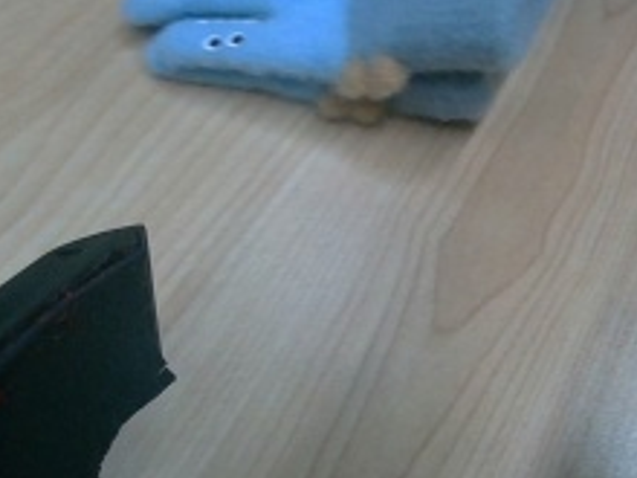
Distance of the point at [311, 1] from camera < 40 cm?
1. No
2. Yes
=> 2
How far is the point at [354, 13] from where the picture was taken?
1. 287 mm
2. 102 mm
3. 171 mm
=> 3
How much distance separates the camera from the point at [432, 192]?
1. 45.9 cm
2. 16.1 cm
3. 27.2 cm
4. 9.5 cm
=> 2
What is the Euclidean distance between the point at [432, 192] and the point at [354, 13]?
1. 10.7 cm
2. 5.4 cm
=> 2
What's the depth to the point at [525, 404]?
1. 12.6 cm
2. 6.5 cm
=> 1
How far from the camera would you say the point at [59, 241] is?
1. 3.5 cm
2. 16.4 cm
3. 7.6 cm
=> 2
